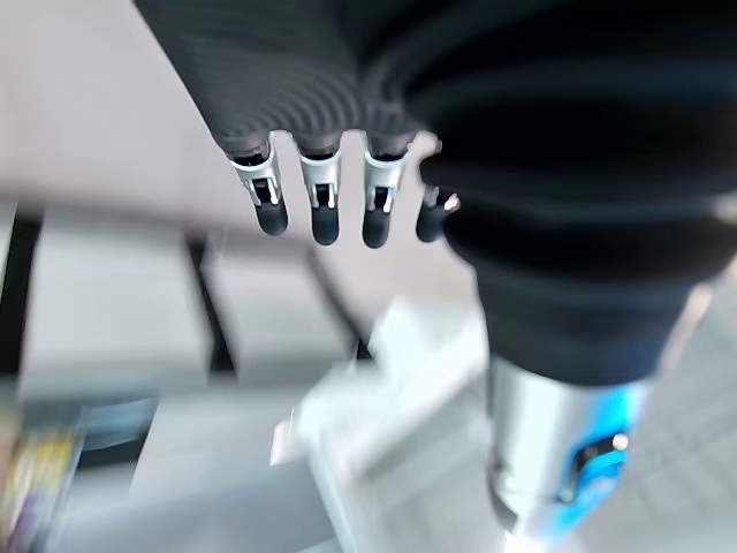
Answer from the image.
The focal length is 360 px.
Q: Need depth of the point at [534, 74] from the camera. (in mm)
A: It's about 45 mm away.
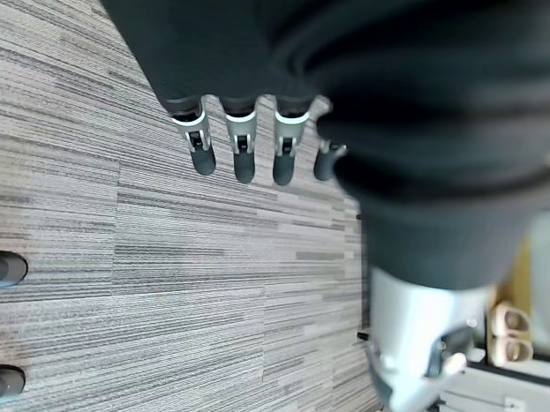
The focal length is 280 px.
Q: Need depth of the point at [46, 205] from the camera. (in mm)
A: It's about 546 mm away.
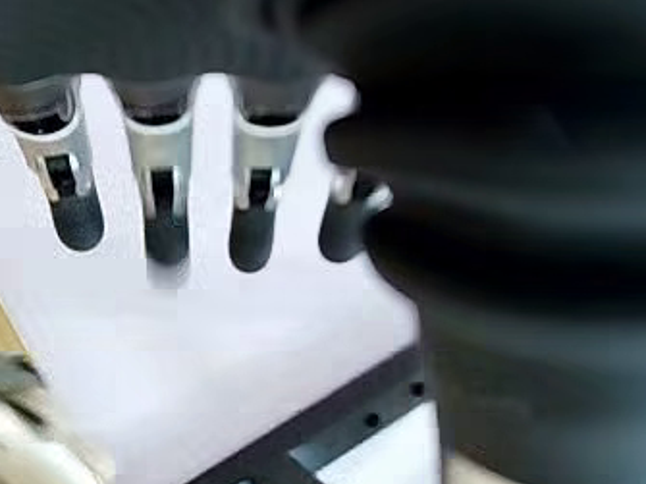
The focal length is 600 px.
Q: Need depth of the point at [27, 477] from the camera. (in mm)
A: It's about 92 mm away.
